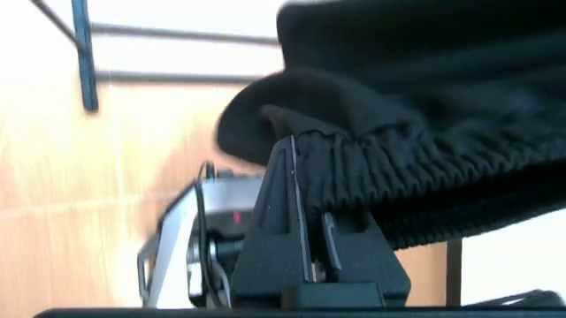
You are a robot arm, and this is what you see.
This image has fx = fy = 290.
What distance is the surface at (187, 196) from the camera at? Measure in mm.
Estimated at 852 mm.
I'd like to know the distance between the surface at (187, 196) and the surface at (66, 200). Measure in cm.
roughly 45.1 cm
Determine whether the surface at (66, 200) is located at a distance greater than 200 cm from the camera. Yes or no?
No.
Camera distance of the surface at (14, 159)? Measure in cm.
Roughly 90.0 cm from the viewpoint.
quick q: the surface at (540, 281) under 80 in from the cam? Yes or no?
Yes.
